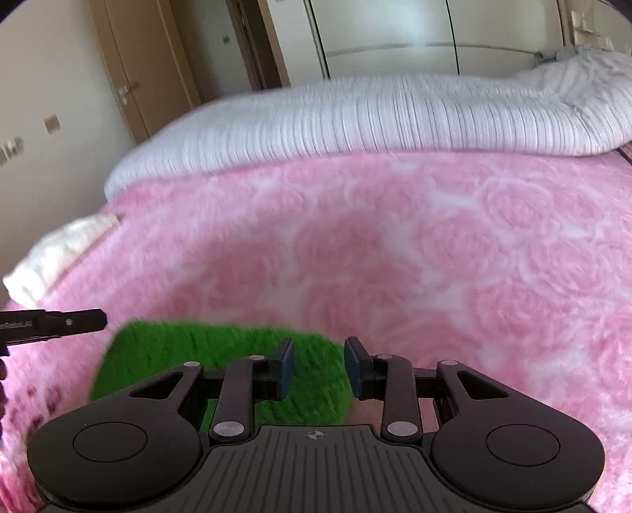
1. Distance of the pink rose-patterned blanket at [434, 257] from the lens? A rough figure will do. Answer in a sentence.
Measured from the camera, the pink rose-patterned blanket at [434, 257] is 12 inches away.
2. How much distance separates the camera from the green knitted garment at [189, 351]? A rough figure will do. Answer in a sentence.
From the viewpoint of this photo, the green knitted garment at [189, 351] is 8 inches away.
3. Depth of the spot at pixel [265, 330] from the viewer? A rough figure will do. Answer in a sentence.
The depth of the spot at pixel [265, 330] is 8 inches.
4. I want to know how far the spot at pixel [272, 29] is from the camera. A rough figure will do. Answer in a sentence.
Along the camera's viewing axis, the spot at pixel [272, 29] is 59 inches out.
5. What's the distance from my viewpoint to the wooden door at [134, 66]? A rough figure will do. Answer in a sentence.
Measured from the camera, the wooden door at [134, 66] is 52 inches away.
6. What is the depth value of the rolled white duvet at [395, 118]? A rough figure will do. Answer in a sentence.
The distance between the lens and the rolled white duvet at [395, 118] is 20 inches.
7. Given the spot at pixel [170, 324] and the spot at pixel [450, 105], return the one closer to the camera. Answer in a sentence.
Of the spot at pixel [170, 324] and the spot at pixel [450, 105], the shallower in depth is the spot at pixel [170, 324].
